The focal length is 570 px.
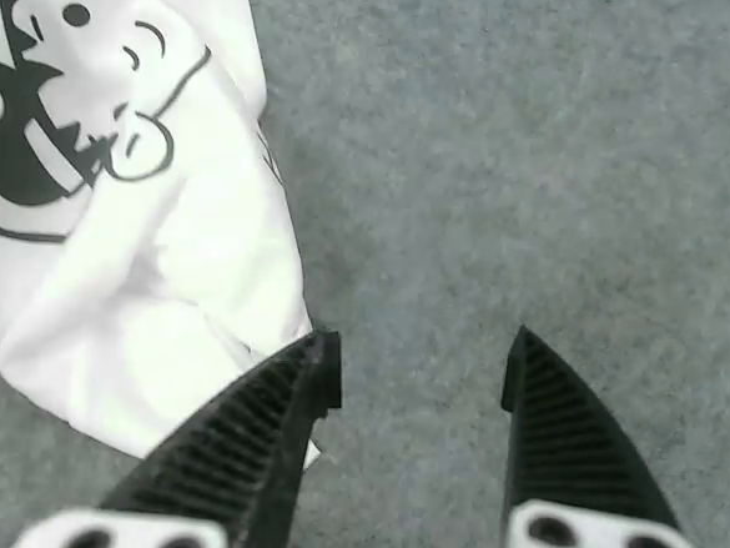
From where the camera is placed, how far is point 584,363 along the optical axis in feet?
1.004

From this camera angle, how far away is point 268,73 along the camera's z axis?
267 mm

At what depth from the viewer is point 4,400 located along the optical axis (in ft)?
0.788

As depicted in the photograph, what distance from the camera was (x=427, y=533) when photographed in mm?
284

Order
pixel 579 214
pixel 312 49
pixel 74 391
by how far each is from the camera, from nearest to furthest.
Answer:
pixel 74 391 < pixel 312 49 < pixel 579 214

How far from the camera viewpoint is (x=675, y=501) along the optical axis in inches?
12.58

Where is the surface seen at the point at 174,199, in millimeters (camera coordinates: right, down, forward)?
(-84, -33, 250)

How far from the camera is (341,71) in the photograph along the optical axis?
27.6 centimetres

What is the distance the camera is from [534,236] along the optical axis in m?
0.300

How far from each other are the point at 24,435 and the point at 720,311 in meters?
0.364

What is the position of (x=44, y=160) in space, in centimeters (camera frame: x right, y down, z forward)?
(-13.6, -4.8, 24.2)

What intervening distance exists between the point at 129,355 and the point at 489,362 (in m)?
0.173

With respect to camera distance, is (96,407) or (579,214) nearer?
(96,407)

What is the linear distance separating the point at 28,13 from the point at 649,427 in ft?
1.205

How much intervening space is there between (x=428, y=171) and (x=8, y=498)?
239 mm

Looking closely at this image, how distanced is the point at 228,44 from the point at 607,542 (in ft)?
0.826

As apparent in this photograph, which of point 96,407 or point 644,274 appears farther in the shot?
point 644,274

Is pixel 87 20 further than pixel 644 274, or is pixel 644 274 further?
pixel 644 274

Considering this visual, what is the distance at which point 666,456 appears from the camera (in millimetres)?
318

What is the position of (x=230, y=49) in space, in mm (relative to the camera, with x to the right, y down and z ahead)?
(-62, -103, 261)

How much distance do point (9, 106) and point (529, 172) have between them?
244 mm

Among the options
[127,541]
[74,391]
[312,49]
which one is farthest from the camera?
[312,49]

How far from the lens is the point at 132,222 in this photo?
249 millimetres
